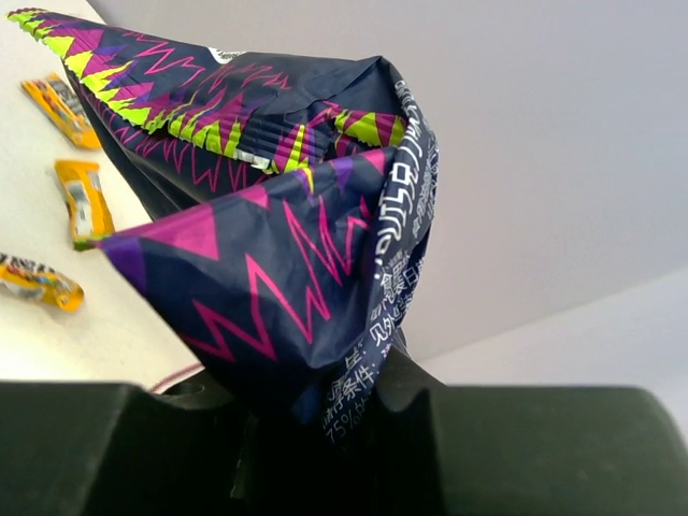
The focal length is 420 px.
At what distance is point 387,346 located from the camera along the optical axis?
83 millimetres

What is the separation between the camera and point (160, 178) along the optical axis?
4.46 inches

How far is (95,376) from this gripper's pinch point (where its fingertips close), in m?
0.503

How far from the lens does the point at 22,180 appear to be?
567mm

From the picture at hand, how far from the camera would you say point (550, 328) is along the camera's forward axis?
0.653 m

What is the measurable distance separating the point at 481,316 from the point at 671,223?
310mm

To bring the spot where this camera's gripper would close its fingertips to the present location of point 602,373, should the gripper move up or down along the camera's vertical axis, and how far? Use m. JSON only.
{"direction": "down", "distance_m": 0.117}

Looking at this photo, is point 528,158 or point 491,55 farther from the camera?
point 528,158

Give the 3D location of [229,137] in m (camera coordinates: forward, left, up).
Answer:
(0.099, 0.027, 0.030)

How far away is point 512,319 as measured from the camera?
2.364ft

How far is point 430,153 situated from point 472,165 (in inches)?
22.44

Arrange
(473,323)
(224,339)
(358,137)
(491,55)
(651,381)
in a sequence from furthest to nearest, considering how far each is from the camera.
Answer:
(473,323) → (491,55) → (651,381) → (358,137) → (224,339)

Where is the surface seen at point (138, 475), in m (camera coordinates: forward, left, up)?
(0.035, 0.017, -0.018)

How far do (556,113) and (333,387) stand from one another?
23.25 inches

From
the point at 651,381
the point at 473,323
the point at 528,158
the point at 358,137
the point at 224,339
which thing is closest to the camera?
the point at 224,339

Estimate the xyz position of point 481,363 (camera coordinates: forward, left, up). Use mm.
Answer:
(700, -228, -166)

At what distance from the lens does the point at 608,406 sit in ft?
0.109

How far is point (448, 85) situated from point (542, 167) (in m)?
0.174

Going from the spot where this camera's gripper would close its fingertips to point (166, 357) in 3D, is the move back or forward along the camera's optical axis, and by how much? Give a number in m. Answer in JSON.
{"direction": "forward", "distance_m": 0.444}

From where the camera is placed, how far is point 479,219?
0.660m

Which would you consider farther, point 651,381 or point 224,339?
point 651,381

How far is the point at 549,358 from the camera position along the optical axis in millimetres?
596

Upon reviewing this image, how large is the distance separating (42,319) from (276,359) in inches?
22.94

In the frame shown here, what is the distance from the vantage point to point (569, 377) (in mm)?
540

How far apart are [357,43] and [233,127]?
0.588 m

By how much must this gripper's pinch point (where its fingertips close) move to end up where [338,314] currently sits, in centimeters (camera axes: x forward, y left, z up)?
(-7.8, -0.5, 0.8)

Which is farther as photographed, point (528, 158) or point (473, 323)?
point (473, 323)
